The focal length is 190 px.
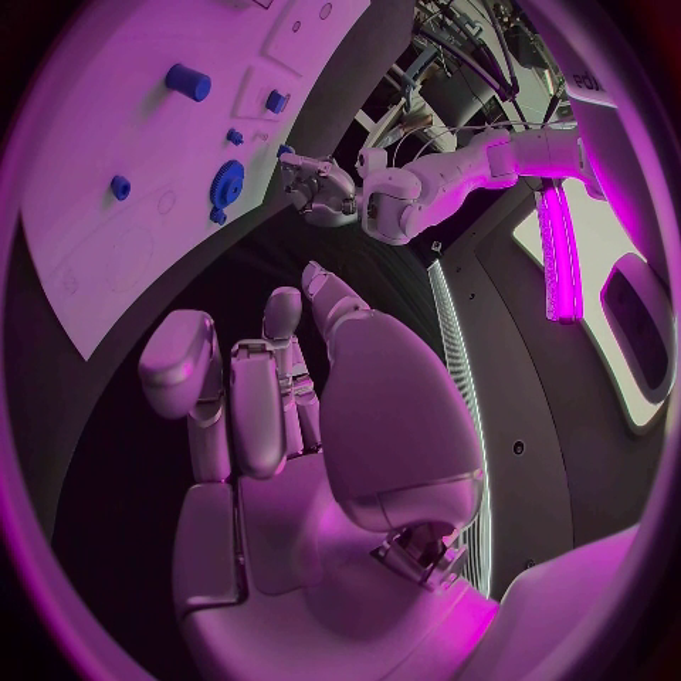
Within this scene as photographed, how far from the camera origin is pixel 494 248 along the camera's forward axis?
66.98 inches

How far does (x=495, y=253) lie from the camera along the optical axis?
1.664 meters

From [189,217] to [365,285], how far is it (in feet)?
4.299

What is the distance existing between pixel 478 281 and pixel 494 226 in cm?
76.0

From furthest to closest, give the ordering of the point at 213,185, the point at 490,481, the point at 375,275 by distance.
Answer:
1. the point at 375,275
2. the point at 490,481
3. the point at 213,185

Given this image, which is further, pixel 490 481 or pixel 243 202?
pixel 490 481

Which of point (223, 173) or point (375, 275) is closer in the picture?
point (223, 173)

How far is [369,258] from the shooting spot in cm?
164.6

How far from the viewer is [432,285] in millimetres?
2599

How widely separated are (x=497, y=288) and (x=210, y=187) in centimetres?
227.5

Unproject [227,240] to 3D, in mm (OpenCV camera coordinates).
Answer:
(-235, -177, 361)

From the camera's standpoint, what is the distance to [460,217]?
226.3 cm

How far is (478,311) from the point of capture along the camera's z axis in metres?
1.657

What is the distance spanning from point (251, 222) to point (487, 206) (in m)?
3.184

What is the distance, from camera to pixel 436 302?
2.371 m

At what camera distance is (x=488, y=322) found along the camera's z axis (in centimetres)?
149.8

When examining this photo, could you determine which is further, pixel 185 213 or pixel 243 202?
pixel 243 202

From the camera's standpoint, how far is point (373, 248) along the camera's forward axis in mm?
1795

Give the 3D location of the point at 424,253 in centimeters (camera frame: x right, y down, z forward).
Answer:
(140.0, -109.2, 267.6)

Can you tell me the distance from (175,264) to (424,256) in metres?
3.119

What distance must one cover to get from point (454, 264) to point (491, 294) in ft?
2.884

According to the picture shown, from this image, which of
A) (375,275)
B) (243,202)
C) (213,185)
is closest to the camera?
(213,185)

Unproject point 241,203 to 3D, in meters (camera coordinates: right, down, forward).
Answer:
(-0.175, -0.207, 0.301)
